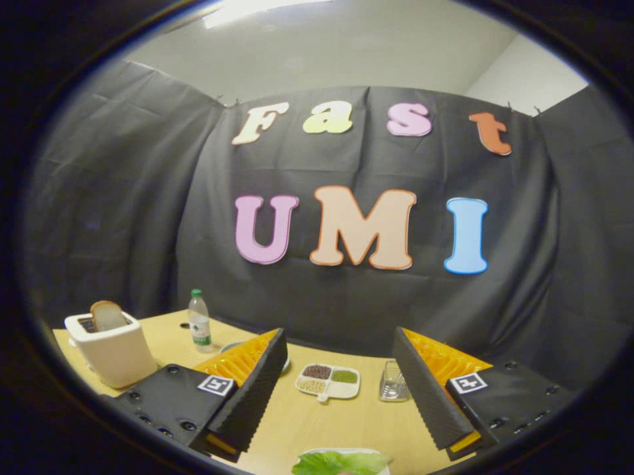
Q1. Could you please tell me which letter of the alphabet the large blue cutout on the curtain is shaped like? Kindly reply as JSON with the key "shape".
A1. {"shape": "letter I"}

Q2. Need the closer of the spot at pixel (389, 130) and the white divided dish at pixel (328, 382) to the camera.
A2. The white divided dish at pixel (328, 382)

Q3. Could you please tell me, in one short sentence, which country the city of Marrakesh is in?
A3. Marrakesh is in Morocco.

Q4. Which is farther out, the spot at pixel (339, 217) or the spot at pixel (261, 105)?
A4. The spot at pixel (261, 105)

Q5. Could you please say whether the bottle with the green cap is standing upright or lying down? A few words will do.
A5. Standing upright

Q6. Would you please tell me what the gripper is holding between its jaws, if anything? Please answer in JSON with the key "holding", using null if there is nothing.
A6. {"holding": null}

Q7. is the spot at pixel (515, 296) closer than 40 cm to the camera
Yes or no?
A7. No

